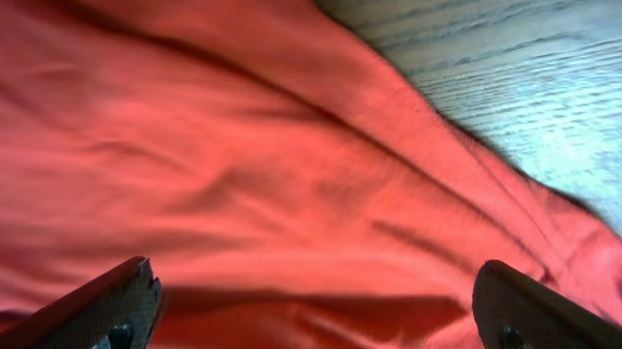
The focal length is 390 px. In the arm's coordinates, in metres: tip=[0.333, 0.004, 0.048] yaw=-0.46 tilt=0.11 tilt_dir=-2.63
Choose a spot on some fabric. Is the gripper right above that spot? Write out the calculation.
Fabric: pixel (179, 126)
Spot straight below the gripper: (324, 151)
Error right in the image ≈ -0.055 m
Error up in the image ≈ 0.008 m
Image right, in the arm's axes = (cos(yaw), sin(yaw)) = (cos(-0.46), sin(-0.46)) = (0.896, -0.444)
Image up, in the arm's axes = (-sin(yaw), cos(yaw)) = (0.444, 0.896)
Move = error right · image right + error up · image up = -0.055 · (0.896, -0.444) + 0.008 · (0.444, 0.896) = (-0.046, 0.032) m
Goal = tip + move = (0.333, 0.004) + (-0.046, 0.032) = (0.287, 0.036) m
Distance to move = √((-0.046)² + 0.032²) = 0.056 m
Lined up (within 0.02 m)? 0.056 ≥ 0.02, so no
